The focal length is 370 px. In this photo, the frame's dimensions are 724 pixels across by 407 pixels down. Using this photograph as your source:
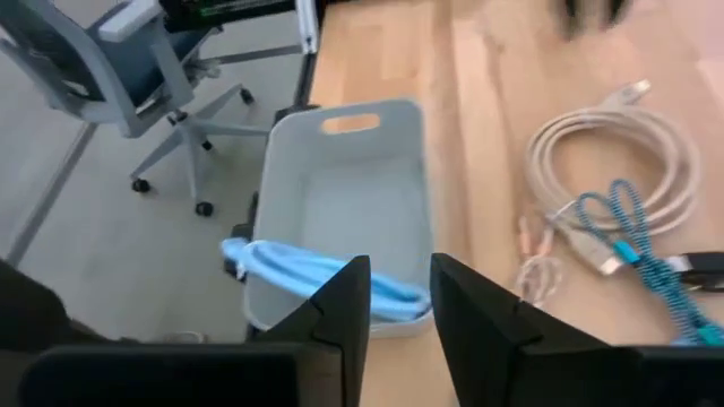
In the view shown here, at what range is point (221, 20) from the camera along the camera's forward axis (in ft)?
1.969

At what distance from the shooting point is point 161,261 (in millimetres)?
1366

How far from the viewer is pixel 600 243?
0.291 metres

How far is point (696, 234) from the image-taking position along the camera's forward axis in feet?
0.957

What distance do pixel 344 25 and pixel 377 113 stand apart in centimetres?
26.1

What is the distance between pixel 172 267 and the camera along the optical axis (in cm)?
134.0

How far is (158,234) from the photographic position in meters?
1.437

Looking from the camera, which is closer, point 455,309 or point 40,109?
point 455,309

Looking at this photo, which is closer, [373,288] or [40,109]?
[373,288]

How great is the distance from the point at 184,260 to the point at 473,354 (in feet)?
4.771

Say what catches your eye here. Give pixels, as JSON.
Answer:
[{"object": "light-blue cable", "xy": [328, 277]}]

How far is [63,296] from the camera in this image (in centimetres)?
136.5

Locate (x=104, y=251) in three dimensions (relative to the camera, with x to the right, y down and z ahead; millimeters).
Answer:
(-1031, 185, 1444)

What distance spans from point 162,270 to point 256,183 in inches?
18.48

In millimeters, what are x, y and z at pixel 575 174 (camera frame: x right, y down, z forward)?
(197, -28, 339)

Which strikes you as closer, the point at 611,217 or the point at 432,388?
the point at 432,388

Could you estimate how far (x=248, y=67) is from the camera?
74.06 inches

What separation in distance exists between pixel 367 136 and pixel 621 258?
0.239m
